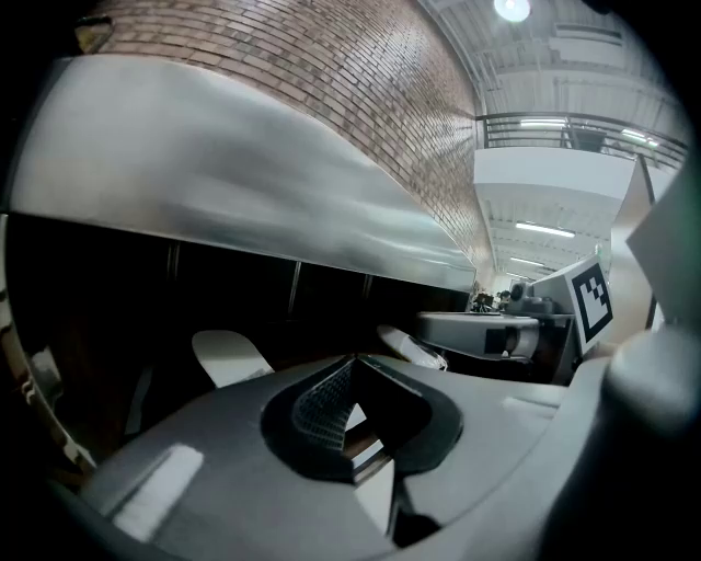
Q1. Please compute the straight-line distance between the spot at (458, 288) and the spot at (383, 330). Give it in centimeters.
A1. Roughly 29.6 centimeters in a straight line.

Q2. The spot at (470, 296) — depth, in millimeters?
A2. Maybe 456 millimeters.

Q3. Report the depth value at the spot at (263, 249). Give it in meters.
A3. It's about 0.076 meters away.

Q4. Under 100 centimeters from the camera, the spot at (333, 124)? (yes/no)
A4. yes

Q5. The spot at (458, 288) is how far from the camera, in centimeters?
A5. About 33.5 centimeters from the camera.

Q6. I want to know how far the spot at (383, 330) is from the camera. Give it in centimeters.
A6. It's roughly 54.9 centimeters from the lens.

